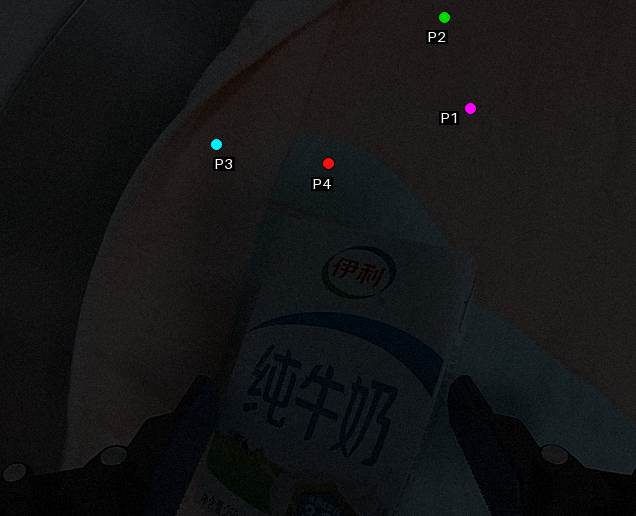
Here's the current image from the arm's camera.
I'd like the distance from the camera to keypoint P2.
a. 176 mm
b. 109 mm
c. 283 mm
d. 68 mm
a.
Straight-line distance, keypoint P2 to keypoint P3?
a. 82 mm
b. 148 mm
b.
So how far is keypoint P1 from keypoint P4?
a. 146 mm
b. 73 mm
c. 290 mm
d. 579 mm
b.
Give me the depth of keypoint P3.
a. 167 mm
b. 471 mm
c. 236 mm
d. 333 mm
a.
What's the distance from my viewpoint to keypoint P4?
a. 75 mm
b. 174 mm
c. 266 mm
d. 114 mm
b.
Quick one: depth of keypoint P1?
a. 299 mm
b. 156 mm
b.
